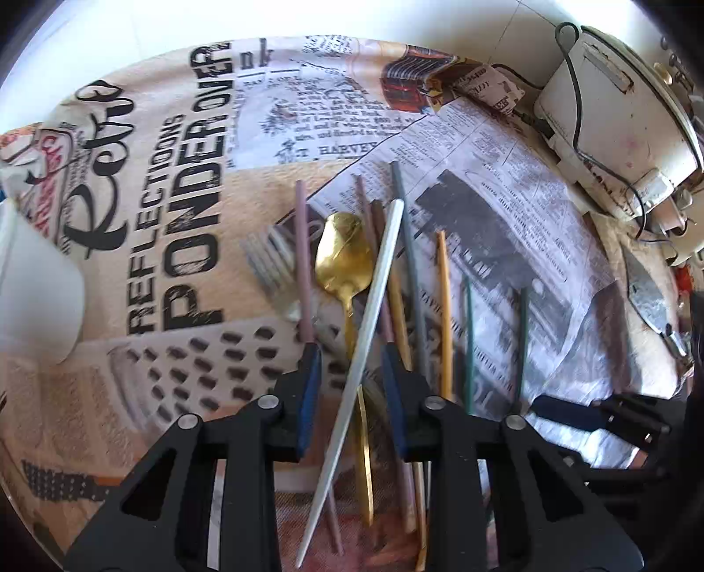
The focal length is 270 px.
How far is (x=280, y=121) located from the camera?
0.644ft

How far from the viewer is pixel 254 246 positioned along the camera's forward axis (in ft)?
0.510

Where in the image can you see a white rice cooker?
(616, 110)

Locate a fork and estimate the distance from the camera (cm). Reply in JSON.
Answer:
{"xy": [269, 264], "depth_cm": 15.3}

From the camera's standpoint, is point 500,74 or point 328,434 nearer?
point 328,434

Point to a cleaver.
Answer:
[647,295]

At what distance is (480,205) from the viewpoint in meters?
0.196

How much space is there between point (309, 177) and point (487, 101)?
263 millimetres

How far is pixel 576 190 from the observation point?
24.9cm

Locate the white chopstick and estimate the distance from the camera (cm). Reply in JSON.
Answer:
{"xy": [368, 335], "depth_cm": 13.3}

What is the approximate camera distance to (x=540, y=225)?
0.208 m

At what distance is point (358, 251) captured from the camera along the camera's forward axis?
150mm

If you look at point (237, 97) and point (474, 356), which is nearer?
point (474, 356)

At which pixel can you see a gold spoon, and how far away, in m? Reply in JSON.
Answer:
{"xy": [343, 258], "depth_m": 0.150}

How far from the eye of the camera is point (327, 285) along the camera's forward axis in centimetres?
15.0

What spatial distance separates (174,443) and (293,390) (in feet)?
0.145

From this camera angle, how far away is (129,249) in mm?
139

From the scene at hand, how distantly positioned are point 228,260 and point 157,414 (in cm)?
10.4

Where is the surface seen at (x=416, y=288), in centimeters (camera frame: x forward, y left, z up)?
(15.9, -3.8, -0.3)

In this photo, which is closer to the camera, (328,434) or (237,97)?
(328,434)

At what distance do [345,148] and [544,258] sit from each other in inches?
7.65

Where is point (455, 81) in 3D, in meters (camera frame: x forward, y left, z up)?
(0.262, -0.134, 0.264)
